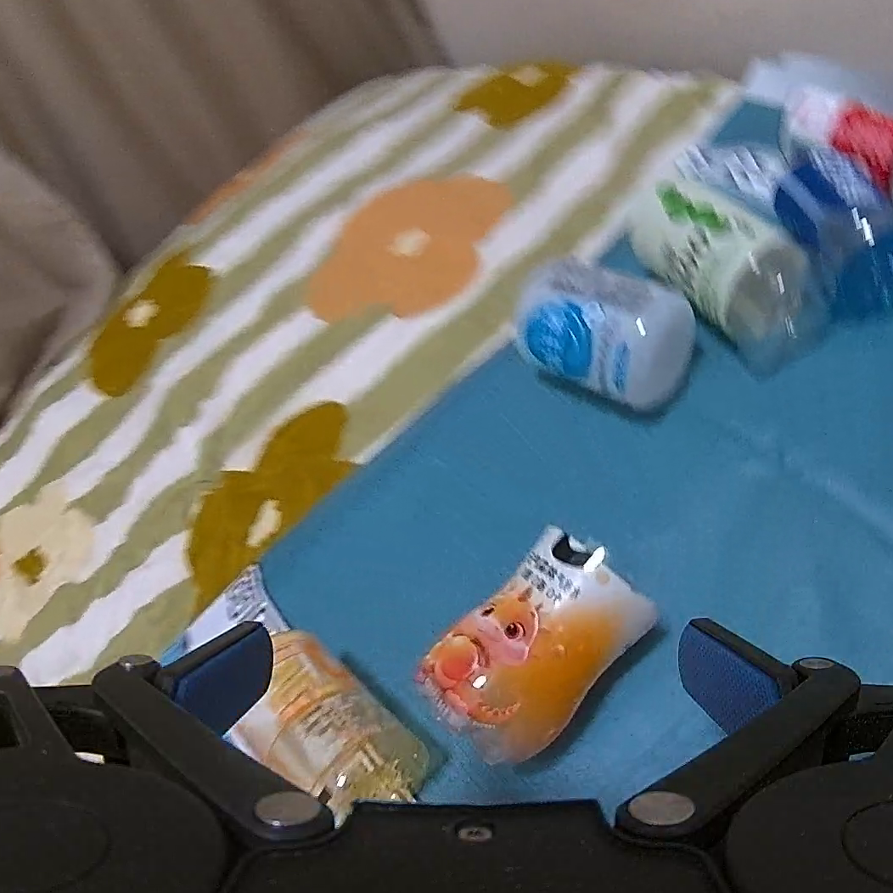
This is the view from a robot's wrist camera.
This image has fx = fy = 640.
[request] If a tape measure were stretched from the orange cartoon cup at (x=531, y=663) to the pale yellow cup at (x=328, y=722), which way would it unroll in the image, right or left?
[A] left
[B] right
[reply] A
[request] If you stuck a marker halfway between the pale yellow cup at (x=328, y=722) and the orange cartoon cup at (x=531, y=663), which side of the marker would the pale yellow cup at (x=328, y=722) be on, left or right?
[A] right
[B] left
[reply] B
